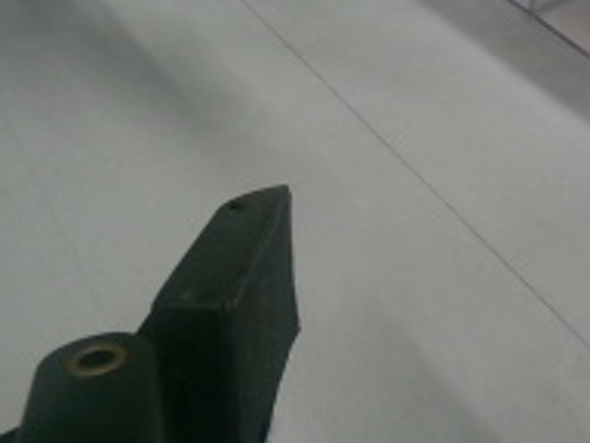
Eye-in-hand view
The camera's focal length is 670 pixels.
Question: quick q: pixel (533,321) farther from cam than pixel (219,183)? True or false?
Answer: false

Question: Between pixel (404,281) and pixel (496,201), how far is it? Tell me briefly.
Answer: approx 0.037 meters

Question: i need the depth for pixel (404,281)
Tell me briefly.
Answer: It's 0.172 meters away.

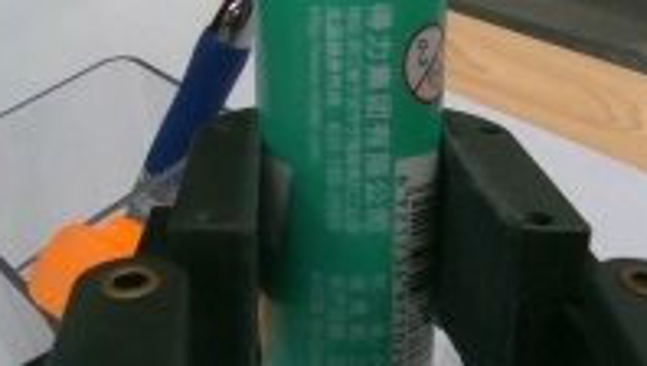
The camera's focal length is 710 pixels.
Question: quick q: pixel (501,99) farther from cam than pixel (204,243)? True or false?
Answer: true

Question: Between pixel (406,272) and pixel (468,266), how far is it? Tell me briefly.
Answer: approx 0.009 meters

Question: i need the depth for pixel (432,292)
Tell me briefly.
Answer: It's 0.093 meters away.

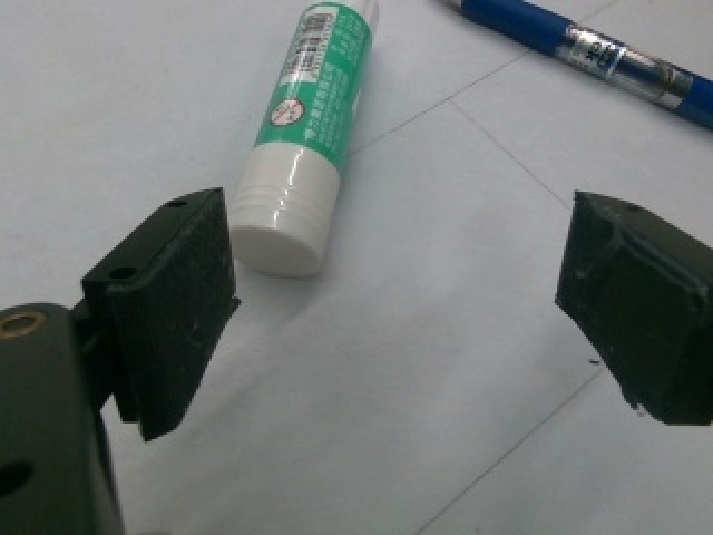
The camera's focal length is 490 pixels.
Question: quick q: the green-and-white glue stick at (304,128) farther from cam than pixel (440,99)? True or false?
Answer: false

Question: Between the green-and-white glue stick at (304,128) and the blue pen at (651,79), how far is it? Tell me briefly.
Answer: approx 0.114 meters

Question: i need the depth for the blue pen at (651,79)
Tell me briefly.
Answer: It's 0.152 meters away.

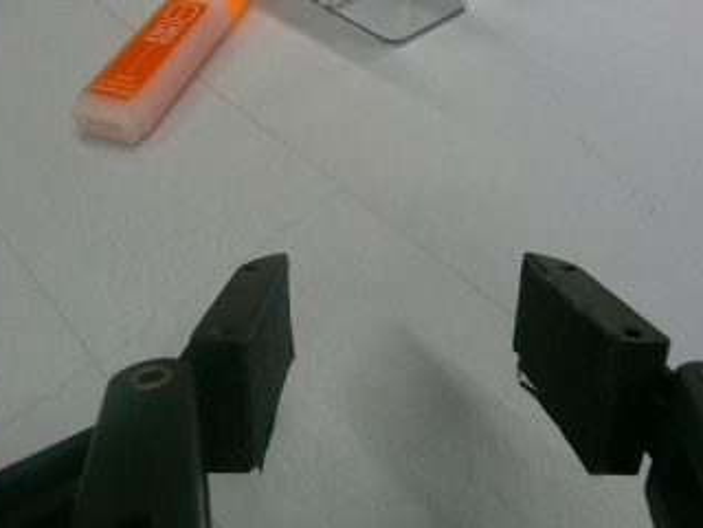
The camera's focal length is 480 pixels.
Question: quick q: pixel (229,311) farther from cam than the orange highlighter at (161,58)? True or false?
Answer: false

Question: Between the orange highlighter at (161,58) and pixel (203,221), how far is it? Tell me briefly.
Answer: approx 0.071 meters

Question: i need the depth for pixel (71,326)
Tell me briefly.
Answer: It's 0.135 meters away.

